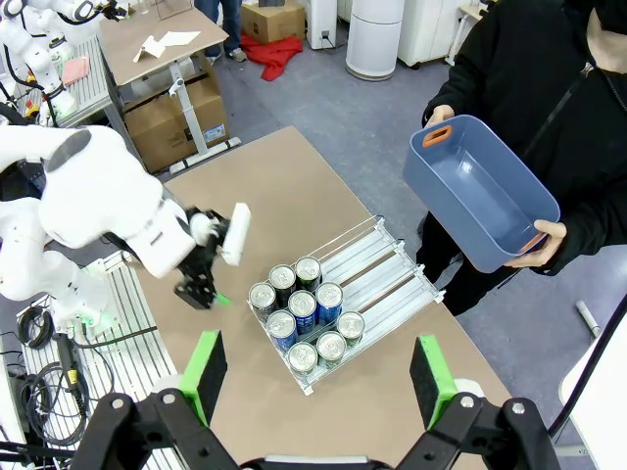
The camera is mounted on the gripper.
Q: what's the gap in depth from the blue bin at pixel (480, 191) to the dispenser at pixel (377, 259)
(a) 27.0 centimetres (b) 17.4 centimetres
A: (b) 17.4 centimetres
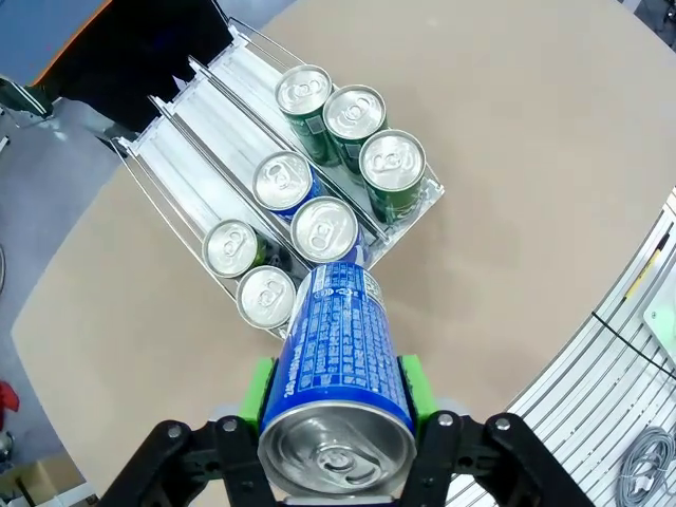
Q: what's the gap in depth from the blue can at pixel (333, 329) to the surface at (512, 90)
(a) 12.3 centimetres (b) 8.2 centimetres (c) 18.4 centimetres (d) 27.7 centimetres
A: (d) 27.7 centimetres
